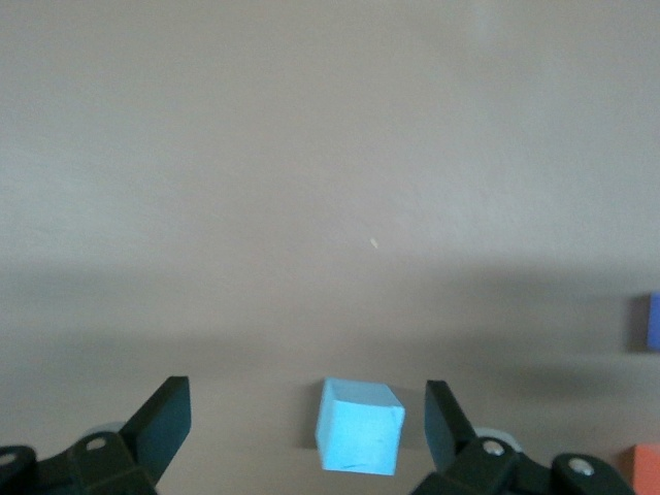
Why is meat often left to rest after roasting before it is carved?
Resting helps the meat retain its juices when it is carved.
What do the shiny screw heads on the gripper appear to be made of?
Metal
So how far is the point at 210,410 from the blue block at 360,425? Reply in plain English.
The distance is about 6 inches.
What distance separates the point at 210,410 from the camera? Reply in plain English.
15 inches from the camera.
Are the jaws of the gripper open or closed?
Open
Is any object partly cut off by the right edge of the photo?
Yes, objects are partly cut off at the right edge.
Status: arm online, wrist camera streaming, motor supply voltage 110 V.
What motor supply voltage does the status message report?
110 V
